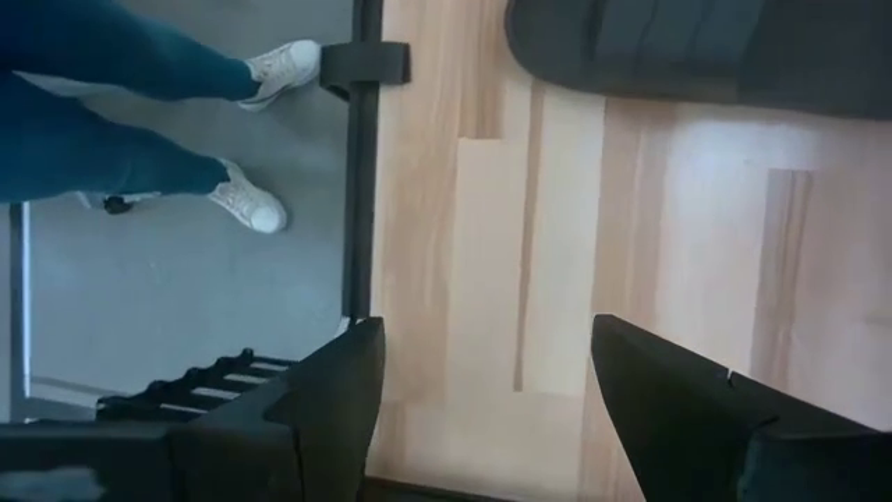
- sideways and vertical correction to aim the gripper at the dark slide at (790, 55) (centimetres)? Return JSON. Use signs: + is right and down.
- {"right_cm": 15.9, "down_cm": -6.9}
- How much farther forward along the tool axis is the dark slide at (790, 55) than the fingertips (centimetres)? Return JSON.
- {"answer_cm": 15.0}
